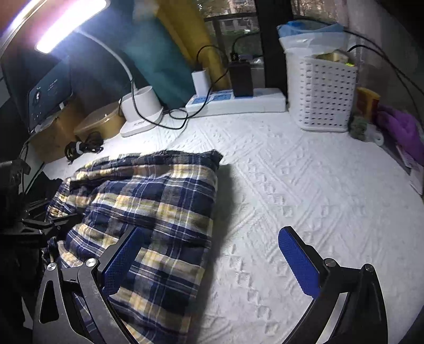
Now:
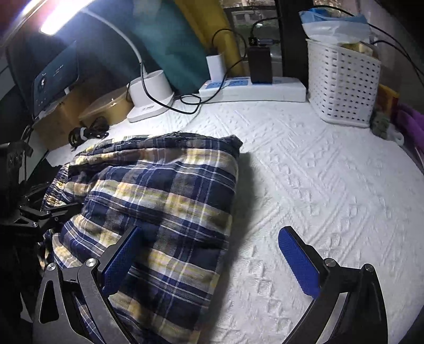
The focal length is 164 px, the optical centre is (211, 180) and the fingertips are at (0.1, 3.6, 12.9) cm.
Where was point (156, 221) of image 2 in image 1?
[150, 226]
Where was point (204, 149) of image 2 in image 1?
[187, 164]
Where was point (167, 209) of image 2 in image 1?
[158, 216]
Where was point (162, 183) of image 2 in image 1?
[154, 195]
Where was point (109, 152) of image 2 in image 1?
[106, 168]
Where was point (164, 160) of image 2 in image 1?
[155, 175]
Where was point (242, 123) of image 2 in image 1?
[224, 136]
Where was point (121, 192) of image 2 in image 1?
[120, 203]
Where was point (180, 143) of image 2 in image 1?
[167, 160]
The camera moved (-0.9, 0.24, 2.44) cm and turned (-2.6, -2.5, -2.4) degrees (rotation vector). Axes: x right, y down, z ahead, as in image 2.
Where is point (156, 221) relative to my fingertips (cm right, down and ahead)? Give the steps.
In image 1: (150, 226)
Lens distortion: small
Without the rotation = (150, 226) rotated by (2.6, 2.5, 2.4) degrees = (157, 215)
Shift in y = 215 - 221 = -6 px, too small to triangulate
Depth by eye ≈ 11.0 cm
Right of the camera ≈ -3.9 cm
Down from the camera ≈ 3.0 cm
Offset = (right, down, depth) - fingertips = (-3.9, 3.0, 11.0) - (0.1, 3.6, 12.9) = (-4.0, -0.6, -1.9) cm
Between the fingers? maybe
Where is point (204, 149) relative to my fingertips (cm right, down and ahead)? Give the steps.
In image 1: (187, 164)
Lens distortion: small
Without the rotation = (187, 164) rotated by (2.6, 2.5, 2.4) degrees = (195, 156)
Shift in x = 195 - 204 = -9 px, too small to triangulate
Depth by eye ≈ 12.9 cm
Right of the camera = (x - centre x) × depth / focal length = (204 - 211) × 12.9 / 164 = -0.6 cm
Down from the camera = (y - centre y) × depth / focal length = (149 - 180) × 12.9 / 164 = -2.4 cm
Offset = (right, down, depth) - fingertips = (-0.6, -2.4, 12.9) - (0.1, 3.6, 12.9) = (-0.7, -6.0, 0.0) cm
Between the fingers? no
